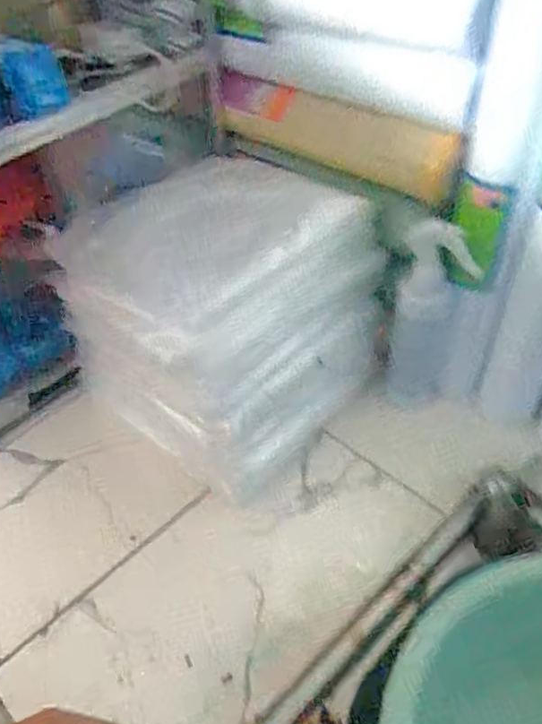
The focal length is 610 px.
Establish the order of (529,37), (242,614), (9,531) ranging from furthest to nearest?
1. (9,531)
2. (242,614)
3. (529,37)

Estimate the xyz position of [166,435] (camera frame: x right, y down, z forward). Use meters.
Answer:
(-0.110, 0.078, 0.633)

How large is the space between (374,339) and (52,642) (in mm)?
430

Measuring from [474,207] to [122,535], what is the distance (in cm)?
44.7

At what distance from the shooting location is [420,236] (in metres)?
0.578

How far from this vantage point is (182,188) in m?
0.647

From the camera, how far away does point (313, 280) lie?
580 millimetres

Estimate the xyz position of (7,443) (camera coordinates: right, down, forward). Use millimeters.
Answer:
(-299, 92, 673)

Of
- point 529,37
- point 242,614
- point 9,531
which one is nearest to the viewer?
point 529,37

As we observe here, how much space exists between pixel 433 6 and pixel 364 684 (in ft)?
2.288

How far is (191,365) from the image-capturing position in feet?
1.694

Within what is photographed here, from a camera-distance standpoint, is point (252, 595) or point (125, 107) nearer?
point (252, 595)

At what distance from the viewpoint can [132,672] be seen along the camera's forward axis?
50.1 centimetres

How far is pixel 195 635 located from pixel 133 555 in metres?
0.098

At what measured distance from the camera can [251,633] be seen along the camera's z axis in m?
0.528

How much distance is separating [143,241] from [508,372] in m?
0.401

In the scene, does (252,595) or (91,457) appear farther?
(91,457)

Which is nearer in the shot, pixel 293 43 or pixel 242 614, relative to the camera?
pixel 242 614

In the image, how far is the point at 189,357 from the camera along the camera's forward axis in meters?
0.510

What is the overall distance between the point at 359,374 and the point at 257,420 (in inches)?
5.57

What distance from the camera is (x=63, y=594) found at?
21.60 inches

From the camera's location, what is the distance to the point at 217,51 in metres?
0.643

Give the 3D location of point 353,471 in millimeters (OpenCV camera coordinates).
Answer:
(85, 115, 647)
